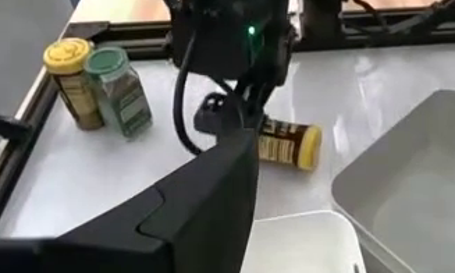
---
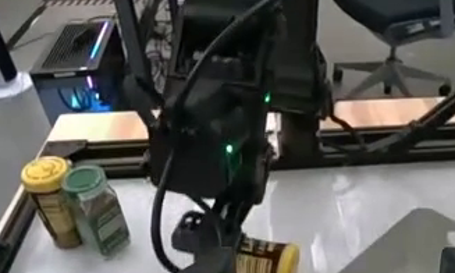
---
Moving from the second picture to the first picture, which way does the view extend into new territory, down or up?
down

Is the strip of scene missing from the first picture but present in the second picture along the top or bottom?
top

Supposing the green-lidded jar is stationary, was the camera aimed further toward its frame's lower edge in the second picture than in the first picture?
no

